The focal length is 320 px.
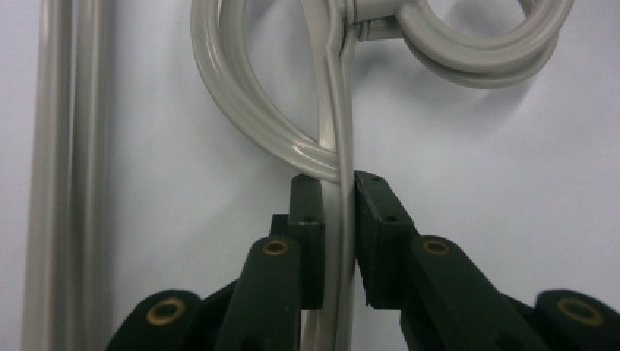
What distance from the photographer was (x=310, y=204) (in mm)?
81

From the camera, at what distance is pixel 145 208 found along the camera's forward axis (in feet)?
0.399

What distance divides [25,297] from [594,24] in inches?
10.12

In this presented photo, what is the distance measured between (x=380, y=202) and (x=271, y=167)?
4.6 cm

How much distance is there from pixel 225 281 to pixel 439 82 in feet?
0.405

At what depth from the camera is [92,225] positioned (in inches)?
3.77

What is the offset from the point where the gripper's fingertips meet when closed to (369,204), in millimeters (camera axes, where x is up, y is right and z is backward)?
(0, 6, 32)

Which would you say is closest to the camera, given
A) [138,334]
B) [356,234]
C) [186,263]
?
[138,334]

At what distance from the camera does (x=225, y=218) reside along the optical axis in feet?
0.402

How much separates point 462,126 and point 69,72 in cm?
15.5

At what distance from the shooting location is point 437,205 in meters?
0.129

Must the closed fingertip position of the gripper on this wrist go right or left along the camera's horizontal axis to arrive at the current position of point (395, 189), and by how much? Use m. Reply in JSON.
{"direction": "right", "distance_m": 0.025}

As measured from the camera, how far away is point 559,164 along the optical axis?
0.137 metres

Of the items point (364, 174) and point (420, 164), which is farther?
point (420, 164)

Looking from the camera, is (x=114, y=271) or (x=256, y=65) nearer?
(x=114, y=271)

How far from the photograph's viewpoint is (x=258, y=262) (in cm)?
6.4

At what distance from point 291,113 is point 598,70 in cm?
14.8

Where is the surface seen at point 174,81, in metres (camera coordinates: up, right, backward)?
(0.041, -0.058, -0.135)

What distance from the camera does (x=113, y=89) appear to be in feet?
0.427

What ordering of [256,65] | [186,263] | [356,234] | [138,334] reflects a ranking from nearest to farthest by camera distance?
[138,334]
[356,234]
[186,263]
[256,65]

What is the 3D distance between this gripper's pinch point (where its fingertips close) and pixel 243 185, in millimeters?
38

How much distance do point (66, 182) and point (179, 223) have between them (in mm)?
38

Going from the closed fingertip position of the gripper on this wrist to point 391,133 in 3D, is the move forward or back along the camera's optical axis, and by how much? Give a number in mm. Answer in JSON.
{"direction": "forward", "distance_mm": 22}

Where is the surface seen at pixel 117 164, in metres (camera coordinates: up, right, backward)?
(0.004, -0.076, -0.125)

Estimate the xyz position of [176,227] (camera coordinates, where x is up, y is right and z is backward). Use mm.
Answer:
(-20, -51, -121)

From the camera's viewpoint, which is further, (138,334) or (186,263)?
(186,263)

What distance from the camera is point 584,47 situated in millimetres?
152
